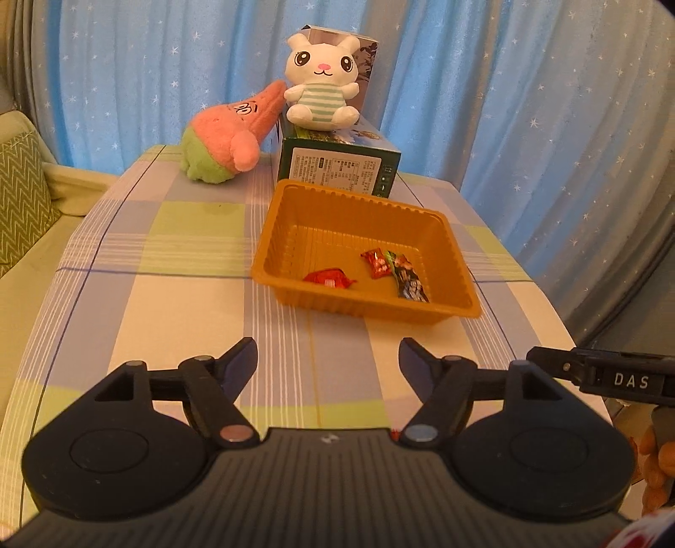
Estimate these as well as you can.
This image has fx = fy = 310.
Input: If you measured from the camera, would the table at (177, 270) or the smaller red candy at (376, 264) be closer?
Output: The table.
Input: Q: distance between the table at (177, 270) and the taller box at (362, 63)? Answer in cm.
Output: 48.5 centimeters.
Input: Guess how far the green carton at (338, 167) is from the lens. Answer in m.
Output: 0.506 meters.
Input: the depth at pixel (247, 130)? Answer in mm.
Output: 516 millimeters.
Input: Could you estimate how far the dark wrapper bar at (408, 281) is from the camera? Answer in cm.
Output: 42.2 centimeters.
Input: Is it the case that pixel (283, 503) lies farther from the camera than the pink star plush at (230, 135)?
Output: No.
